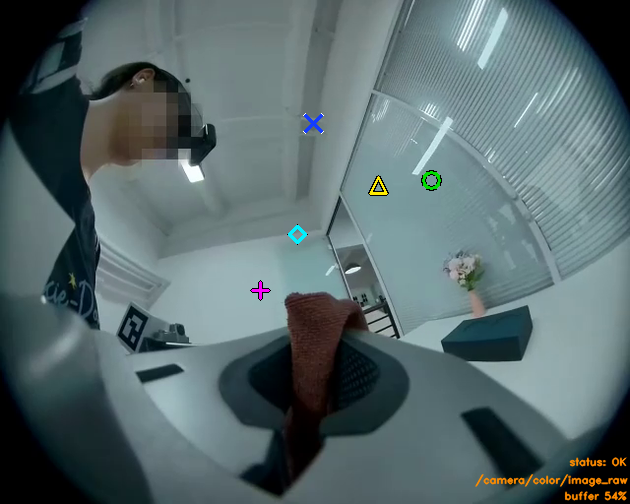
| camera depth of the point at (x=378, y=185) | 1.13 metres |
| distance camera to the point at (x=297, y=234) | 2.64 metres |
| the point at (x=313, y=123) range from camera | 1.83 metres |
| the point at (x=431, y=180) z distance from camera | 0.67 metres |
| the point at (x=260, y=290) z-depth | 2.09 metres |
